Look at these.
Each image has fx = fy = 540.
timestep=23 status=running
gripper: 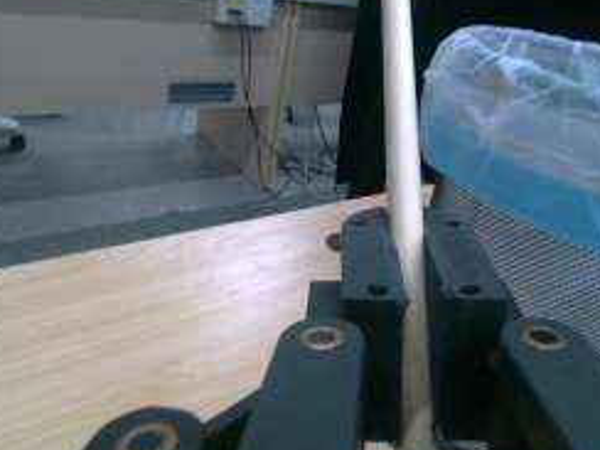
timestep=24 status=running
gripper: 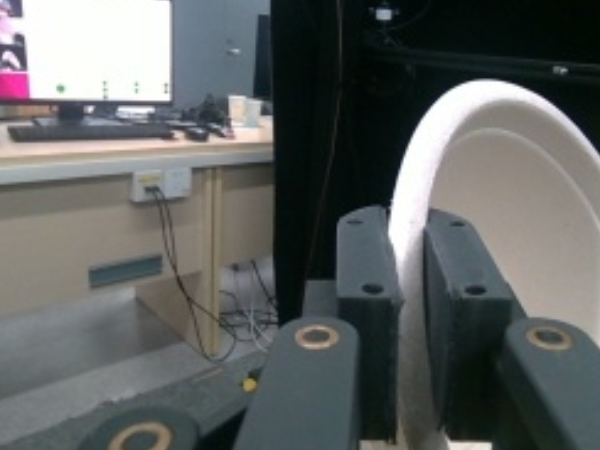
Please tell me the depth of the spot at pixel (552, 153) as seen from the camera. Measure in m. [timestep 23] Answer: 0.23
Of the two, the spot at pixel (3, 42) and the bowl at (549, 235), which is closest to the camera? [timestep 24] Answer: bowl at (549, 235)
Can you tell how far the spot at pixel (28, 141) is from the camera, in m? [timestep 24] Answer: 1.49
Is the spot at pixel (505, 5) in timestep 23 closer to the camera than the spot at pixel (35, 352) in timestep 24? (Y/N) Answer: Y.
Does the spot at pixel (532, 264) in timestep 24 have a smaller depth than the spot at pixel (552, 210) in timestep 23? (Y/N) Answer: Y.
